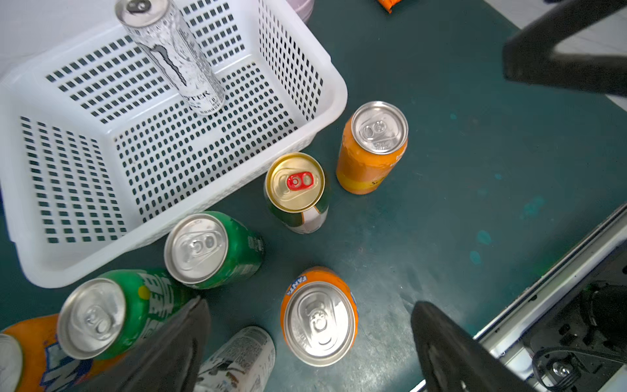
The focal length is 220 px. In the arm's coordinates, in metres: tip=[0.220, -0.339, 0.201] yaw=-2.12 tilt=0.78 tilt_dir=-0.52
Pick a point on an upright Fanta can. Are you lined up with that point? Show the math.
Upright Fanta can: at (318, 322)
Spot straight below the gripper: (314, 293)
Offset right in the image: about 0.003 m
Offset up in the image: about -0.019 m
Image right, in the arm's axes = (cos(yaw), sin(yaw)) = (cos(-2.12), sin(-2.12)) = (-0.522, -0.853)
Image up, in the arm's axes = (-sin(yaw), cos(yaw)) = (0.853, -0.522)
Move = offset right * image right + offset up * image up = 0.003 * (-0.522, -0.853) + (-0.019) * (0.853, -0.522) = (-0.018, 0.007) m
New position = tip + move = (0.220, -0.339) + (-0.018, 0.007) = (0.202, -0.332) m
Length of the move = sqrt((-0.018)^2 + 0.007^2) = 0.019 m
Lined up (within 0.02 m)? 0.019 < 0.02, so yes
